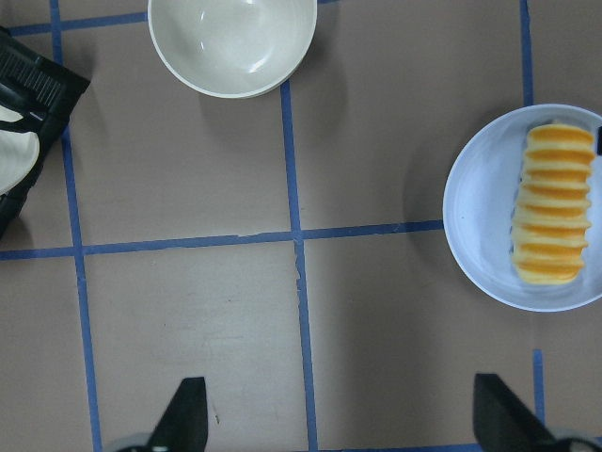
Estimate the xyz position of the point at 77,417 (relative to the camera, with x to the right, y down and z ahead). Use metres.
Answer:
(-0.252, 0.212, 0.486)

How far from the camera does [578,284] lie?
435 millimetres

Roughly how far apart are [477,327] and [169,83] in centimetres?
41.1

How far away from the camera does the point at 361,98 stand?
44.8 cm

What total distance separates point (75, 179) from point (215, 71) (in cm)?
19.3

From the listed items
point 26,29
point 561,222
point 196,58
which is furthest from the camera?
point 26,29

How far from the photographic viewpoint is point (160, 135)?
0.462 meters

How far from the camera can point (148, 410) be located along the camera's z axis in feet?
1.578

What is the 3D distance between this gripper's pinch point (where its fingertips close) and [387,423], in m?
0.350

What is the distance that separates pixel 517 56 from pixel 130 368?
0.523 metres

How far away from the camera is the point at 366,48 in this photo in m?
0.444

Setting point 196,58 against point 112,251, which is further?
point 112,251

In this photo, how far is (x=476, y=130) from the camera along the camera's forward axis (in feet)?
1.457

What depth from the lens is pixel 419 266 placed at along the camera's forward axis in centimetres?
45.5

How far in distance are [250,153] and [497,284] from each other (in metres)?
0.285

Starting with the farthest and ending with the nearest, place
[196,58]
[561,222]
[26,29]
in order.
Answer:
[26,29], [196,58], [561,222]

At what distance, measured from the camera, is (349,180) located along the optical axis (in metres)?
0.454

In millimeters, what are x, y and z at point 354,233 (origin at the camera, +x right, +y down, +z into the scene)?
(53, 5, 457)

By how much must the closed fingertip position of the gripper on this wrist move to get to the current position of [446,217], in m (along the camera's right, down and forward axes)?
(0.127, -0.067, 0.265)

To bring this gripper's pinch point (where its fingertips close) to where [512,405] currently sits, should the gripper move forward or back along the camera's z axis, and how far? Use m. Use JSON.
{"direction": "back", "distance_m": 0.038}

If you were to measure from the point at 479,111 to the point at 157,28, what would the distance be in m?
0.320

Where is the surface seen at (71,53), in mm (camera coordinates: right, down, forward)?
(-247, -185, 462)

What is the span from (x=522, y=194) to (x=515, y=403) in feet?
1.131

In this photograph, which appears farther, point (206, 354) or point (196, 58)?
point (206, 354)

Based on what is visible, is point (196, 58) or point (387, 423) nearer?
point (196, 58)

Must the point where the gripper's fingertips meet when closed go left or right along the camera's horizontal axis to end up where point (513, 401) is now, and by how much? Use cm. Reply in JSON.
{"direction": "right", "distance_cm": 4.7}

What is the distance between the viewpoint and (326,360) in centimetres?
46.6
